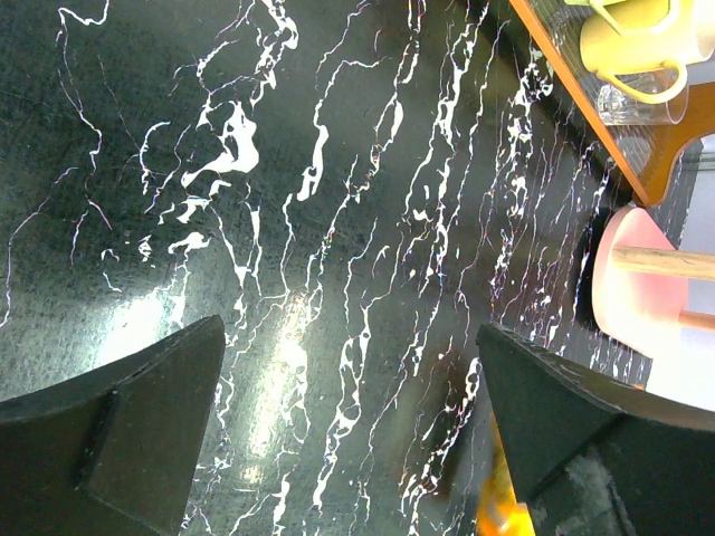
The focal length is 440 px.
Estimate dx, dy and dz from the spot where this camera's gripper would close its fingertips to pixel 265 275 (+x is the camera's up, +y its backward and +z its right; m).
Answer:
(0.017, -0.126, -0.057)

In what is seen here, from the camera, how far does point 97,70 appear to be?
0.672ft

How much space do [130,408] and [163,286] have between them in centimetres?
16.7

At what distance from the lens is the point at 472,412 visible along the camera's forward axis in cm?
44.4

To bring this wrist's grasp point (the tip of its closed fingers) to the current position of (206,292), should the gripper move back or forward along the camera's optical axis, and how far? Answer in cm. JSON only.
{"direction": "forward", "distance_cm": 10.3}

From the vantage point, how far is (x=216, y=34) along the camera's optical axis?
0.236 meters

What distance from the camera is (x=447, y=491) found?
0.435 metres

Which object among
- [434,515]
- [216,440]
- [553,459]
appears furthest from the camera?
[434,515]

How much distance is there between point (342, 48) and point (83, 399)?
27.7 cm

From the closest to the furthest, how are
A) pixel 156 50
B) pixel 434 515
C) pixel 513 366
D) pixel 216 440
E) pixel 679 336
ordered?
pixel 513 366 < pixel 156 50 < pixel 216 440 < pixel 434 515 < pixel 679 336

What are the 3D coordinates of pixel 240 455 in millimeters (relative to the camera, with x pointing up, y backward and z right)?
(-119, -281, -77)

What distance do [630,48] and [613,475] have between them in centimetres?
48.1

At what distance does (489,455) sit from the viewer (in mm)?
478

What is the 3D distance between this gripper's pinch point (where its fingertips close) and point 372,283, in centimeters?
18.5

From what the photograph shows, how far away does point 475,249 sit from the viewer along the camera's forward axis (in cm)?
41.0

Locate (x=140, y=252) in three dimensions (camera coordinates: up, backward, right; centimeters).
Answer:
(1.0, -22.7, -11.5)

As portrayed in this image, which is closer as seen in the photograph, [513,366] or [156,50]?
[513,366]

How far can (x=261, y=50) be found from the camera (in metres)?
0.254

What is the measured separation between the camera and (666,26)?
1.189 ft

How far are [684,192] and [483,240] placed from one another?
2.053ft

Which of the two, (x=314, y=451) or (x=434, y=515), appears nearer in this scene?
(x=314, y=451)

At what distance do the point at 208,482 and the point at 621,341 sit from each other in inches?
23.78

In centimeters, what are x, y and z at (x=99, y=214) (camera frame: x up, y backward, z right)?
(2.8, -21.3, -12.8)

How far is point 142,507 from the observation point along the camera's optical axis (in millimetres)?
89

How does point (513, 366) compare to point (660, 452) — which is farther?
point (513, 366)

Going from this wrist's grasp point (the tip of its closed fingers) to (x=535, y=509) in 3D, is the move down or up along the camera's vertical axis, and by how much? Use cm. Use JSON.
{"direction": "down", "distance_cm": 3.9}

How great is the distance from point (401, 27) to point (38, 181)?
0.257m
